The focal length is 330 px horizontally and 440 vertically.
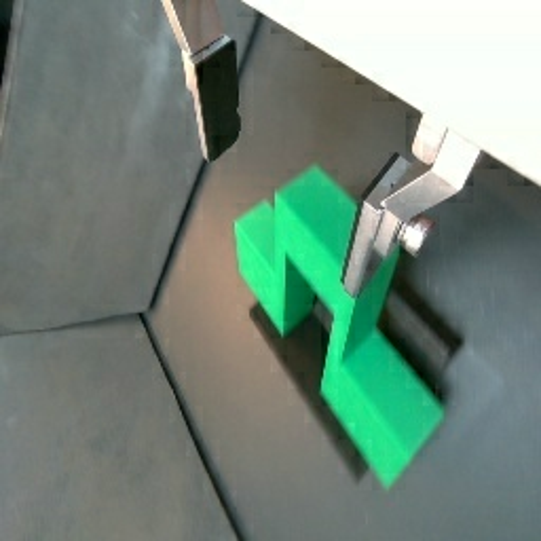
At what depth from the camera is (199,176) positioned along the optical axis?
0.364 metres

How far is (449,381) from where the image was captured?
20.5 centimetres

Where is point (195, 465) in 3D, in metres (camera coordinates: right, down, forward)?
(-0.071, 0.151, 0.336)

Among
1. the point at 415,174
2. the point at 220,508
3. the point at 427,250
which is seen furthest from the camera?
the point at 220,508

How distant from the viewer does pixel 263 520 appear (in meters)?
0.294

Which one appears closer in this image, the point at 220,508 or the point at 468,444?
the point at 468,444

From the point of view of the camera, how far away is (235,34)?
31.3cm

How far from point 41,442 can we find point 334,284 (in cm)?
37.0

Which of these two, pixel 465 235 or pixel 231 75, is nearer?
pixel 231 75

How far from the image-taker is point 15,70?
13.11 inches

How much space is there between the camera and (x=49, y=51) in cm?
32.5

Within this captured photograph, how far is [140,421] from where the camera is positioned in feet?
1.185

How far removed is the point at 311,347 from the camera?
0.802 ft

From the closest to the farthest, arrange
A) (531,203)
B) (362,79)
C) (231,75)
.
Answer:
1. (231,75)
2. (531,203)
3. (362,79)

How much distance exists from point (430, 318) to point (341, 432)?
3.06 inches

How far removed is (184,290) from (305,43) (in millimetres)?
227

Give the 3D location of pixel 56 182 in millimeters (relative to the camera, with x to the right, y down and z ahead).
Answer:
(-233, -73, 365)

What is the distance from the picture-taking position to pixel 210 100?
0.475 ft

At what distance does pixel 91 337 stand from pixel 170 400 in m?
0.132

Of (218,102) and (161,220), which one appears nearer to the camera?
(218,102)

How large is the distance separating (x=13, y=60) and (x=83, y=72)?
0.072 meters

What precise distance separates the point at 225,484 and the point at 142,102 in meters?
0.301

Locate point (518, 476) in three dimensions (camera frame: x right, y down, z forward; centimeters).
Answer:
(14.1, 8.6, 18.2)
